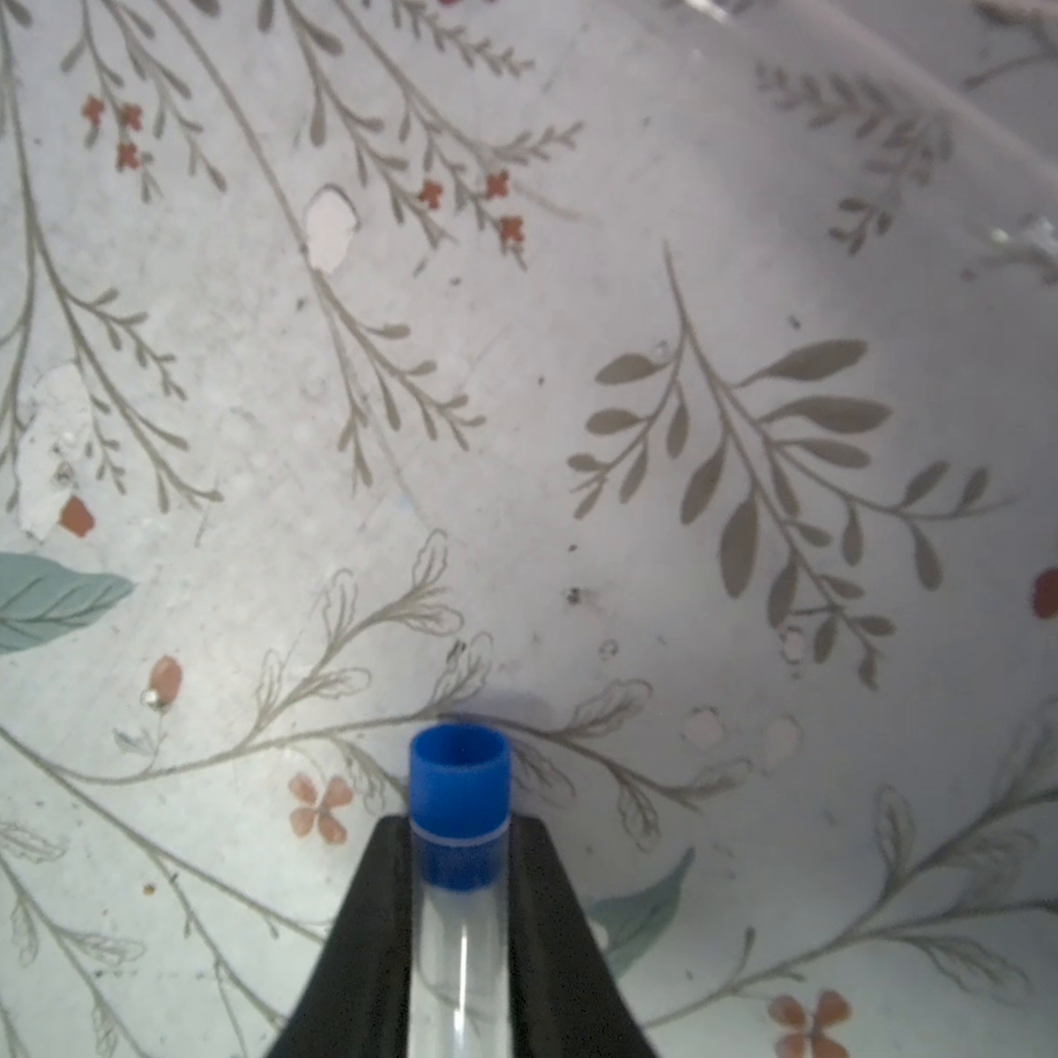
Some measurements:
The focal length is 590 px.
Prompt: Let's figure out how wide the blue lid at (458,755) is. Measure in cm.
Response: 1.5

